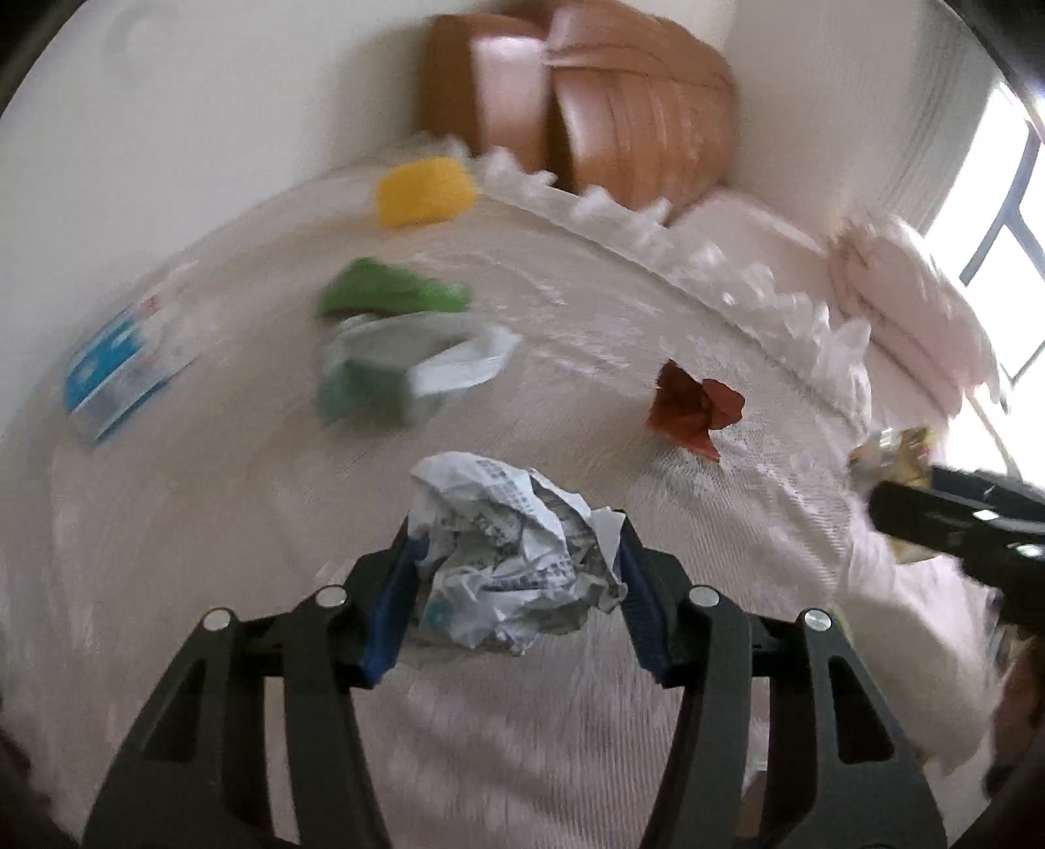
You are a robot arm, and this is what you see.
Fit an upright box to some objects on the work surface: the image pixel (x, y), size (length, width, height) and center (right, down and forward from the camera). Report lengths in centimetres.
1. crumpled red paper: [684, 409]; [4.5, 2.9, 3.7]; [8.0, -0.2, 18.5] cm

